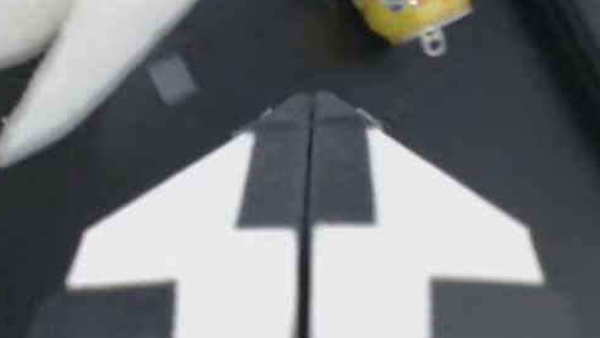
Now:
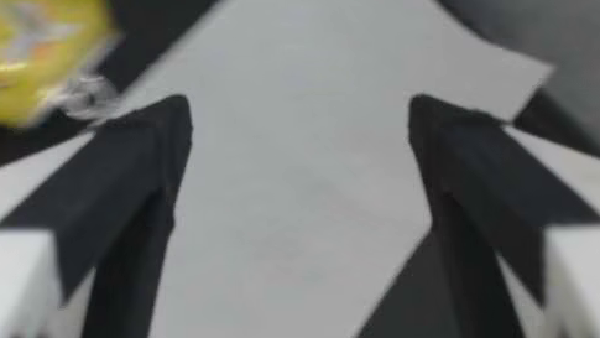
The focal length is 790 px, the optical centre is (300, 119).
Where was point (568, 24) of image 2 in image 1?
out of view
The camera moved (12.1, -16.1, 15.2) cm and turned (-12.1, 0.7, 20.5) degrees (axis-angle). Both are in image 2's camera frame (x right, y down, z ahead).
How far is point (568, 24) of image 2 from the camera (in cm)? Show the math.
Same point in image 1: out of view, so can't triangulate
Depth by eye ~ 39.7 cm
